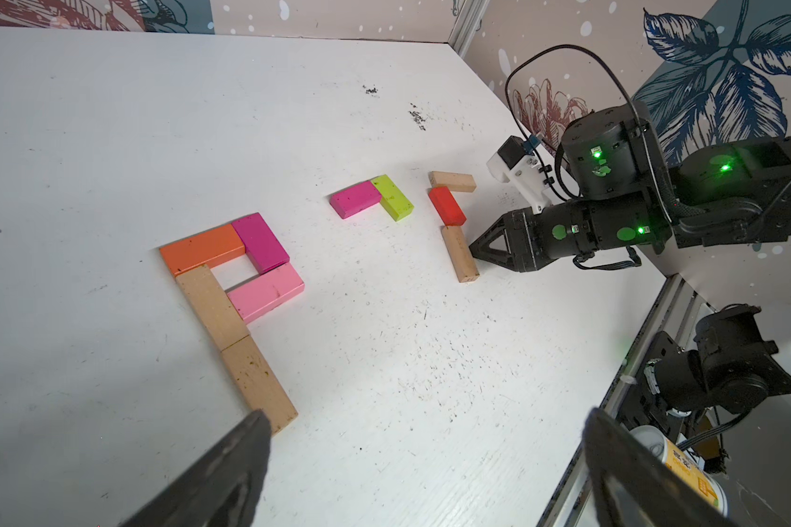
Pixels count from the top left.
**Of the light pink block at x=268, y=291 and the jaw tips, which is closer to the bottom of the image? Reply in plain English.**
The jaw tips are nearer the bottom of the image than the light pink block at x=268, y=291.

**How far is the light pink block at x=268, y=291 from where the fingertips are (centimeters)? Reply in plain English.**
The light pink block at x=268, y=291 is located 24.6 cm from the end effector's fingertips.

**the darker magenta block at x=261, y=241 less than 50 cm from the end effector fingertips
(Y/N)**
Y

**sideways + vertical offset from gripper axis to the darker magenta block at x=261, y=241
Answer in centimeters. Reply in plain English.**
In the gripper's frame, pointing the fingers straight at the darker magenta block at x=261, y=241 calls for a shift of 16.3 cm left and 5.4 cm down.

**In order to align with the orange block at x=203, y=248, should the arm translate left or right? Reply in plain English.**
The lateral correction needed for the orange block at x=203, y=248 is to the left.

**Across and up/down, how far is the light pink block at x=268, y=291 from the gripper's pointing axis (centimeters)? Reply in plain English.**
Aligning the claw with the light pink block at x=268, y=291 in the gripper frame takes 14.4 cm left and 8.2 cm down.

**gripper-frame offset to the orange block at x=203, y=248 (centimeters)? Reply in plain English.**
Using the gripper's own axes, the move from the fingertips to the orange block at x=203, y=248 is 20.3 cm left, 4.8 cm down and 19.6 cm forward.

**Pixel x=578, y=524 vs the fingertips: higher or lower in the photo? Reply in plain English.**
In the photo, pixel x=578, y=524 appears lower than the fingertips.

